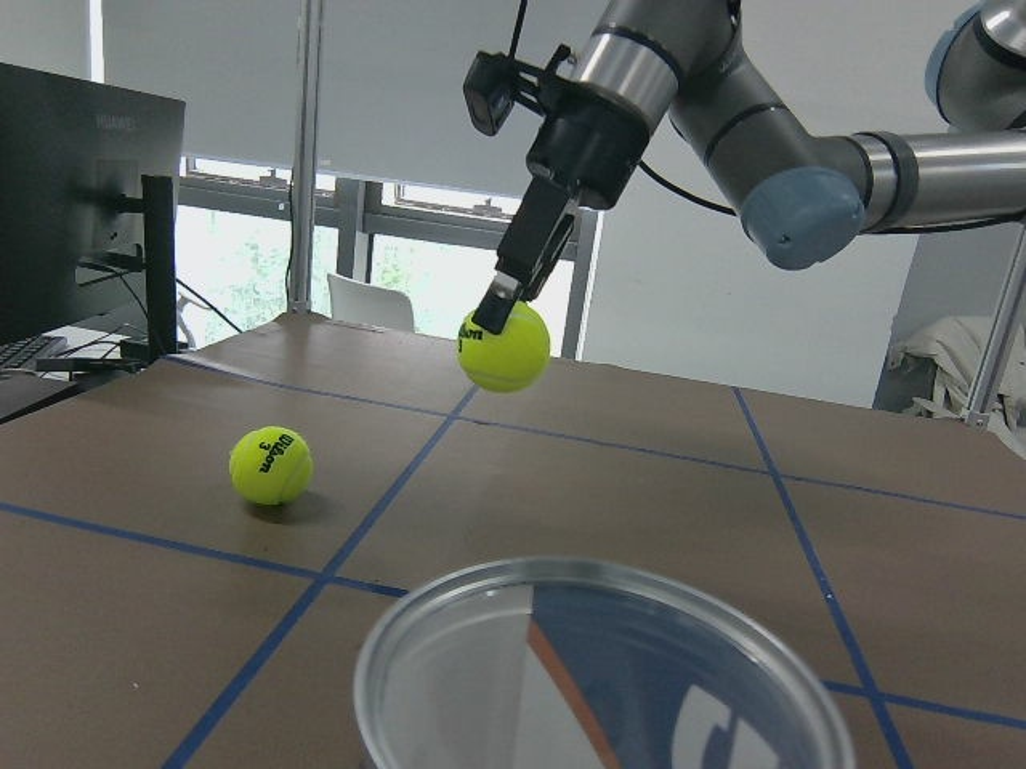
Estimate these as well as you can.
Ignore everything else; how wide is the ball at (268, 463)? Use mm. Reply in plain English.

I'd estimate 67 mm.

